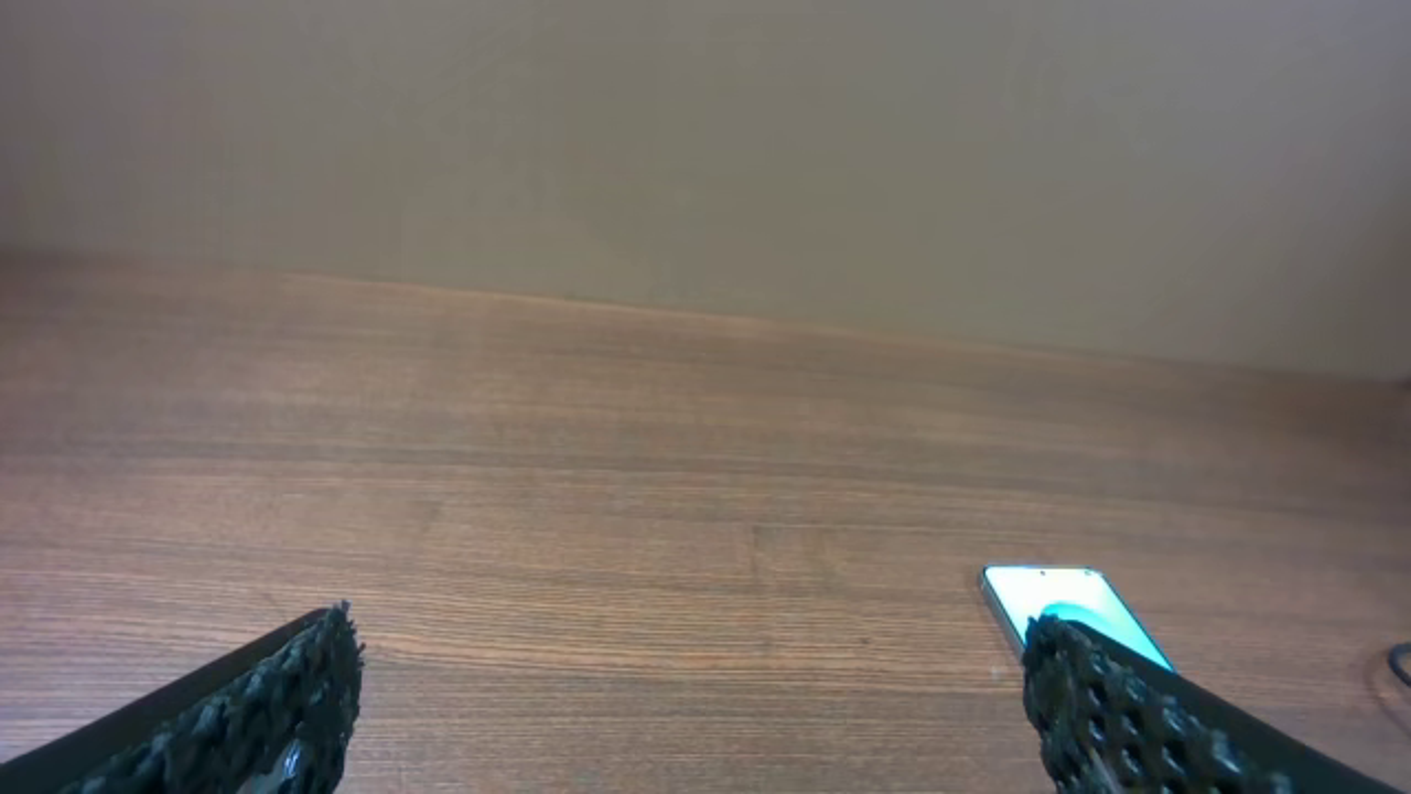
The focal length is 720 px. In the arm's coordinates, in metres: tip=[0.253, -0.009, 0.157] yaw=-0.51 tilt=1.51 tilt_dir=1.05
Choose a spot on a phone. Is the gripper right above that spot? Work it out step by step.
Phone: at (1030, 592)
Where the gripper would land: below the picture
Error right in the picture ≈ 0.189 m
Error up in the picture ≈ 0.202 m
Picture right, in the arm's axes = (cos(yaw), sin(yaw)) = (cos(-0.51), sin(-0.51)) = (0.873, -0.488)
Picture up, in the arm's axes = (-sin(yaw), cos(yaw)) = (0.488, 0.873)
Move = error right × picture right + error up × picture up = 0.189 × (0.873, -0.488) + 0.202 × (0.488, 0.873) = (0.264, 0.084) m
Goal = tip + move = (0.253, -0.009) + (0.264, 0.084) = (0.517, 0.075) m
Length of the move = √(0.264² + 0.084²) = 0.277 m
Lined up (within 0.02 m)? 0.277 ≥ 0.02, so no
